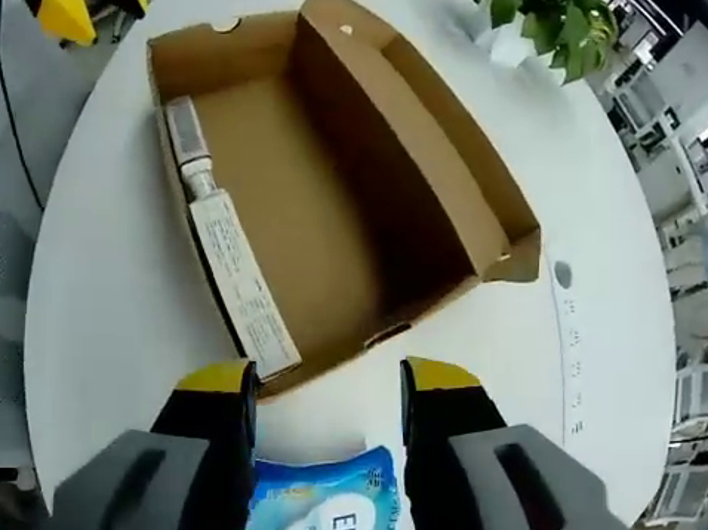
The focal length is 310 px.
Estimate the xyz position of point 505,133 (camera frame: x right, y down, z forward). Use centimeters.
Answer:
(23.0, -18.5, 39.5)

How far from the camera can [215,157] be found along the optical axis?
25.1cm

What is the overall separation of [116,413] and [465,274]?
280mm

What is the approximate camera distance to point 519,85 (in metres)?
0.471

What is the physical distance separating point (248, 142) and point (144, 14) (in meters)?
0.159

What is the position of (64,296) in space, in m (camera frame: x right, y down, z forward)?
(-0.241, 0.038, 0.178)

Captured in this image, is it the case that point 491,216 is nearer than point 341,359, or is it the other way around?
point 341,359

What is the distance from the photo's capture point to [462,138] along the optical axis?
0.312 m

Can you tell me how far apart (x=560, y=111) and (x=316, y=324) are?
0.652 meters

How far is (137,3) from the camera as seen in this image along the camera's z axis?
108 mm

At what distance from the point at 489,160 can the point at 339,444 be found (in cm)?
30.7

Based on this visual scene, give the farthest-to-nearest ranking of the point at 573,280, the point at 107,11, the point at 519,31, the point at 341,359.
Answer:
the point at 107,11 > the point at 519,31 > the point at 573,280 > the point at 341,359

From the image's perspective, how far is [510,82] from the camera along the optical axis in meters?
0.461

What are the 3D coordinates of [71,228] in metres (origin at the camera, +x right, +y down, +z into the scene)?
(-0.251, -0.023, 0.193)

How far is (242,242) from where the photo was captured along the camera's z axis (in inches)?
7.00

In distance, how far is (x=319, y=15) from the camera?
0.797 feet

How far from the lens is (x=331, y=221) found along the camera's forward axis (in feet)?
0.876

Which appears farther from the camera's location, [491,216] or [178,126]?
[491,216]

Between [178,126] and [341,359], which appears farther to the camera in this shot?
[178,126]

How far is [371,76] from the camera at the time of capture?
0.246 m

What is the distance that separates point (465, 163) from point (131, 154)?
1.146ft

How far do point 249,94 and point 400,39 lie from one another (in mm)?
207

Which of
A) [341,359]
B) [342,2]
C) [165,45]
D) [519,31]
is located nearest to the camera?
[341,359]
